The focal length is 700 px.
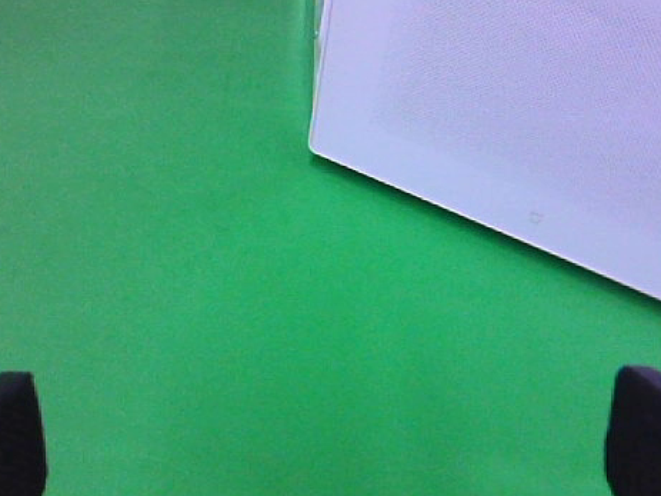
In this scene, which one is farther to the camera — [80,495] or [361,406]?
[361,406]

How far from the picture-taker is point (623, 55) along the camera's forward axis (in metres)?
0.37

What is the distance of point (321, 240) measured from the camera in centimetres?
48.8

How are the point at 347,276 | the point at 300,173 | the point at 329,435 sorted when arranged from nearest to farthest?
the point at 329,435 → the point at 347,276 → the point at 300,173

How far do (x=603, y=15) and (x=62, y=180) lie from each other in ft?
1.20

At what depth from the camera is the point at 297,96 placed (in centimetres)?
58.9

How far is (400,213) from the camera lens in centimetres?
51.2

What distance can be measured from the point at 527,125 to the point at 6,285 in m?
0.34

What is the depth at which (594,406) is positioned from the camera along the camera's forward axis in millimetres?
423

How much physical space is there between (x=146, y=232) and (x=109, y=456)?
159 millimetres

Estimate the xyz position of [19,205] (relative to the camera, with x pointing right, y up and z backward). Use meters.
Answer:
(-0.213, 0.029, -0.485)

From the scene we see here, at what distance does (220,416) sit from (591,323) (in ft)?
0.81

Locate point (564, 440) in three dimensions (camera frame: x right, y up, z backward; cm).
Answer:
(13.4, -11.0, -40.7)

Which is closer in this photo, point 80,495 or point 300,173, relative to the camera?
point 80,495

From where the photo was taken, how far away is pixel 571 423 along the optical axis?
41.4 centimetres

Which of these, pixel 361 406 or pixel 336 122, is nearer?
pixel 361 406

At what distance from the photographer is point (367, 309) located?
1.489 ft

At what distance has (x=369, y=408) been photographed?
408 millimetres

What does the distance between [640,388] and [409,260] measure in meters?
0.37

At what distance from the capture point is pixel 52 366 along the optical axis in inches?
16.07

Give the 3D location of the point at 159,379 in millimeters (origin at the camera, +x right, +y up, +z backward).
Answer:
(-99, -76, -409)

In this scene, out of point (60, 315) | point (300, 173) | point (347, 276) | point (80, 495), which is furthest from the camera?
point (300, 173)

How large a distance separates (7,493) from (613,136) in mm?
376
